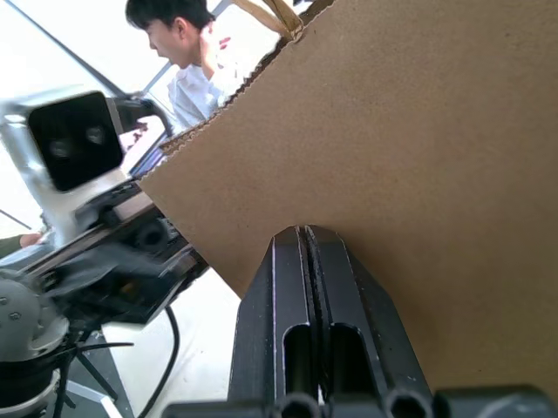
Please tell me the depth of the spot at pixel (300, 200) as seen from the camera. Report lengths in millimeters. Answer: Estimated at 100 millimeters.
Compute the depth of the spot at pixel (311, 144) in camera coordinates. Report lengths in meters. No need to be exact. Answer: Its depth is about 0.09 meters.
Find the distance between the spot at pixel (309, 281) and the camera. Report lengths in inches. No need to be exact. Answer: Depth: 3 inches.
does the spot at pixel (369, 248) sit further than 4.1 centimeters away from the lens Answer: yes
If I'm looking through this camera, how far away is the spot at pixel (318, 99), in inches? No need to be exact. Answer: It's roughly 4 inches from the lens.
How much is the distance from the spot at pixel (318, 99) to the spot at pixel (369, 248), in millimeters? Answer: They're about 43 millimeters apart.
